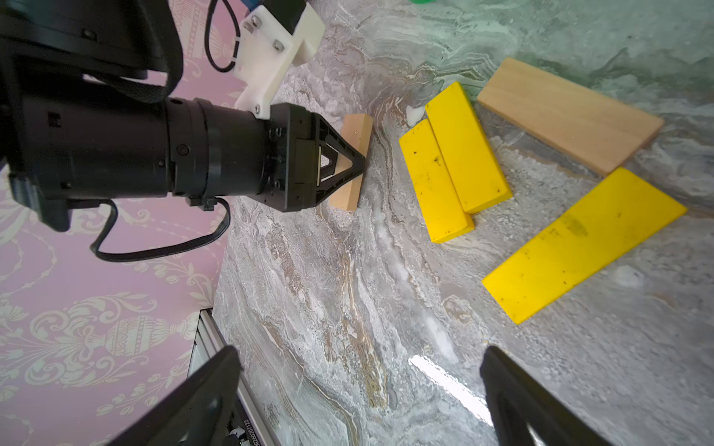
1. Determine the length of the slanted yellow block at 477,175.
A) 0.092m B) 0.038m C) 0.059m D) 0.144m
A
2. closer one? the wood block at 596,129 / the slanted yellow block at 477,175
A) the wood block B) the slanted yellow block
A
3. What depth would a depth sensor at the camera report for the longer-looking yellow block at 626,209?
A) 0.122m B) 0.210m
A
